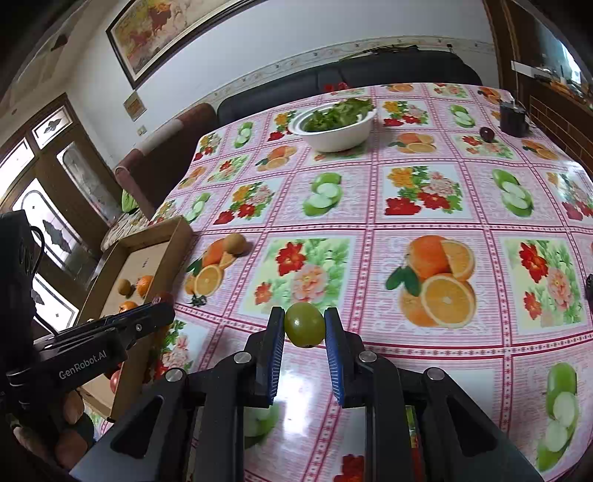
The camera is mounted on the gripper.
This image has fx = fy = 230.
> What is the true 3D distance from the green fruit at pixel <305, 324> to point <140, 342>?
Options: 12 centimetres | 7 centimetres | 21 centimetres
21 centimetres
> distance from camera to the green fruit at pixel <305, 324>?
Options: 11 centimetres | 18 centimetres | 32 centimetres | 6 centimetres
11 centimetres
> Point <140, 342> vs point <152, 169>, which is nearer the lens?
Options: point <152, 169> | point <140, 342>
point <140, 342>
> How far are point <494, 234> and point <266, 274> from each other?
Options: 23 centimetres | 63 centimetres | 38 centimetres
23 centimetres
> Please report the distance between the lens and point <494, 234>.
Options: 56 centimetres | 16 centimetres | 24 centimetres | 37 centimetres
16 centimetres
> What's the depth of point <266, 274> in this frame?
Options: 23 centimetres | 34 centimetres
23 centimetres
